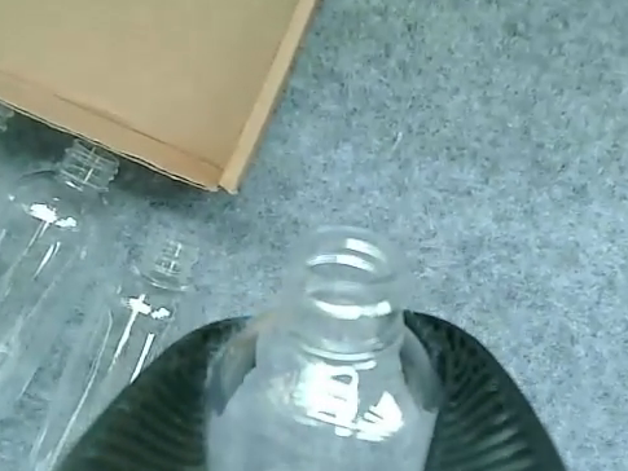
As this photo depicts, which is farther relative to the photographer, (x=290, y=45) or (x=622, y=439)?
(x=622, y=439)

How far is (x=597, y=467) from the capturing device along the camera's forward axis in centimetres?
26.2

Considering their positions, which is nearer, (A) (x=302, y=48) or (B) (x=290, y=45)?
(B) (x=290, y=45)

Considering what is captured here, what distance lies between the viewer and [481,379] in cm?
9.8

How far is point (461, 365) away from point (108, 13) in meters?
0.198

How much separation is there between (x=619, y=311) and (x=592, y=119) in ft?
0.276

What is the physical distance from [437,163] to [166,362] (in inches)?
6.38

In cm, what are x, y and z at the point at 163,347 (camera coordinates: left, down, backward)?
(6.4, 4.8, -25.5)

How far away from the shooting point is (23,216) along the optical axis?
9.69 inches

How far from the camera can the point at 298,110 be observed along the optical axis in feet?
0.773

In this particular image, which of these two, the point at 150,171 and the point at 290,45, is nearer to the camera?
the point at 290,45

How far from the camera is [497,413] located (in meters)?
0.091

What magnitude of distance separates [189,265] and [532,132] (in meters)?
0.153

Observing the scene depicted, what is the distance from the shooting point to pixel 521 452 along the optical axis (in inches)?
3.29

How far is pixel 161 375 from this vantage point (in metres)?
0.101

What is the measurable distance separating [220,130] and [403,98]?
2.94 inches

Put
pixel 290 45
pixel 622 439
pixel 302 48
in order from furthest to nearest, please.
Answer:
pixel 622 439 → pixel 302 48 → pixel 290 45

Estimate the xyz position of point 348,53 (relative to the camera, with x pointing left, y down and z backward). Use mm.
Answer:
(-14, -73, -231)

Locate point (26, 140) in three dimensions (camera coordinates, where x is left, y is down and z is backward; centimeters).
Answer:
(11.4, -3.8, -24.0)

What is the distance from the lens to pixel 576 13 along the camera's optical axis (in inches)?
8.89

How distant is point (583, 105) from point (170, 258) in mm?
182

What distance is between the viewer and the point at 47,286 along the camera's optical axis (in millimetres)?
251

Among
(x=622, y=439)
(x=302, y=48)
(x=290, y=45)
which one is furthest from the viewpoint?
(x=622, y=439)
